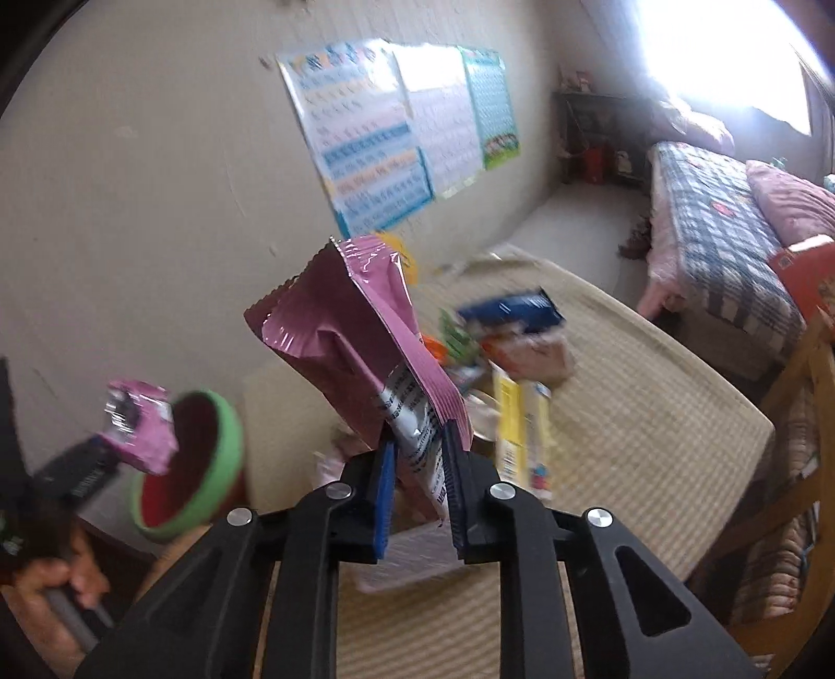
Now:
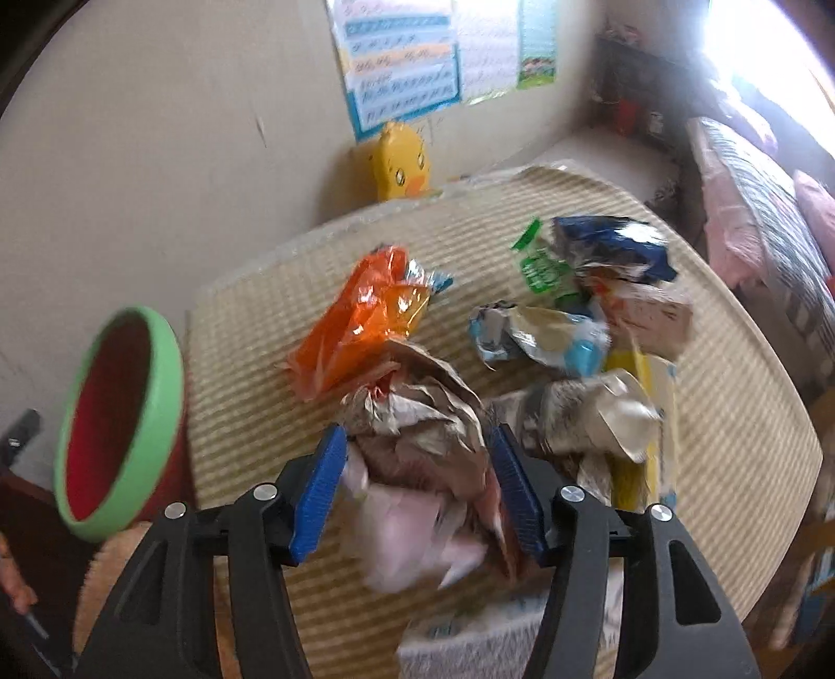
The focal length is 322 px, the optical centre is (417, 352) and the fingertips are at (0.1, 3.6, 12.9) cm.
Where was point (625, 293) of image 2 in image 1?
[506, 345]
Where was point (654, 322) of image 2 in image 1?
[530, 359]
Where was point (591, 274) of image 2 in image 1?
[481, 339]
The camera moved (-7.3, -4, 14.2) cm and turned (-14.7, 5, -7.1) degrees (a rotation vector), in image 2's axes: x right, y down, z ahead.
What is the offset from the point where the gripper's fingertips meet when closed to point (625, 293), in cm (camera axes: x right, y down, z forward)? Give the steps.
Match in image 1: (506, 345)
Lens distortion: too large to triangulate
Depth by eye ≈ 18.3 cm
Right of the camera ≈ 14.1 cm
Down from the camera ≈ -4.0 cm
Offset = (right, down, depth) − fingertips = (14.1, -4.0, 18.3) − (0.1, 3.6, 12.9) = (14.0, -7.6, 5.4) cm
Between the fingers? no
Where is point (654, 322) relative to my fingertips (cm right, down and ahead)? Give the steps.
Match in image 1: (530, 359)
Lens distortion: too large to triangulate
Depth by eye ≈ 17.9 cm
Right of the camera ≈ 16.5 cm
Down from the camera ≈ -2.1 cm
Offset = (right, down, depth) − fingertips = (16.5, -2.1, 17.9) − (0.1, 3.6, 12.9) = (16.4, -5.7, 5.0) cm
Between the fingers? no
